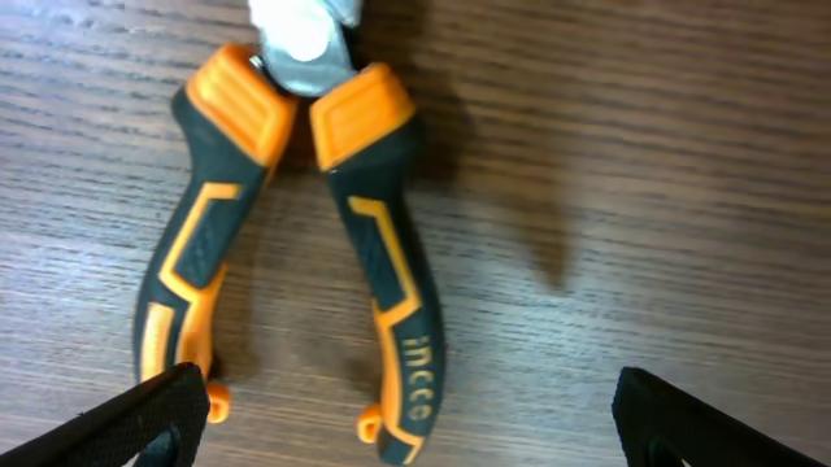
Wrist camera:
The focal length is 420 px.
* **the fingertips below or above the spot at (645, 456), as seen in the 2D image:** Above.
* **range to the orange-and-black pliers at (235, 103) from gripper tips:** 68 mm.
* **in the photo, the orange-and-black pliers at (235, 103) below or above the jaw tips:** Above.
